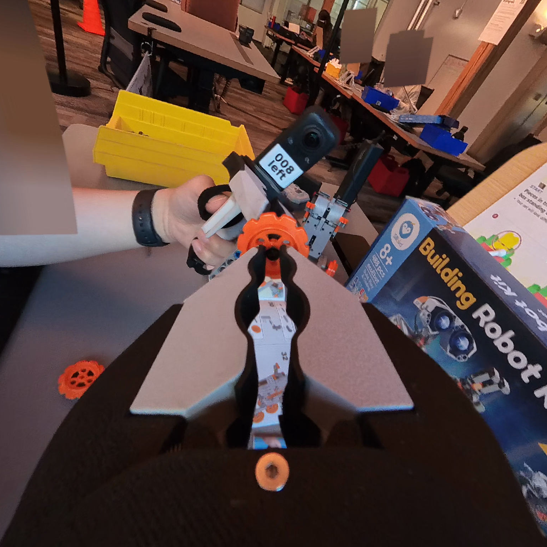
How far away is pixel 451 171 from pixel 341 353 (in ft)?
11.157

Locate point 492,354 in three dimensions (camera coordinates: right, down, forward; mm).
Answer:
(190, 69, 244)

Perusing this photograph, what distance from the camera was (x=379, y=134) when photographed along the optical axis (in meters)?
2.417

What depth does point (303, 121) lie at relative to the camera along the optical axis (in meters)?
0.271

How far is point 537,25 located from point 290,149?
673.6 centimetres

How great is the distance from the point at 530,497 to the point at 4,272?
533 millimetres

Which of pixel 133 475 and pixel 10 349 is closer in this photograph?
pixel 133 475

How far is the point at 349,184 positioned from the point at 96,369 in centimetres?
69.0

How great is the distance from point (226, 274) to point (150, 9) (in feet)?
7.796

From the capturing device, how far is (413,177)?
9.864 feet

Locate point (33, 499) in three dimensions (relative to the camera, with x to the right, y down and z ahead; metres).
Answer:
(-0.042, 0.040, 0.051)

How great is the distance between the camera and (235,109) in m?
3.584

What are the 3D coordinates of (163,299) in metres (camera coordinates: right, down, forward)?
(-0.151, 0.036, 0.401)

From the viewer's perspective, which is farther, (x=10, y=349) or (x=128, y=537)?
(x=10, y=349)

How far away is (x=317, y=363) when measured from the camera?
75 mm

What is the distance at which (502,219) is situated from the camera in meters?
0.368

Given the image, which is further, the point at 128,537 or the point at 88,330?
the point at 88,330

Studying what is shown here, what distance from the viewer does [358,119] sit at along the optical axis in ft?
11.581

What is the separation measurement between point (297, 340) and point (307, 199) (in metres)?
0.659

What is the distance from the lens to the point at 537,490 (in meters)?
0.207

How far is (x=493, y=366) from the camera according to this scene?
242mm
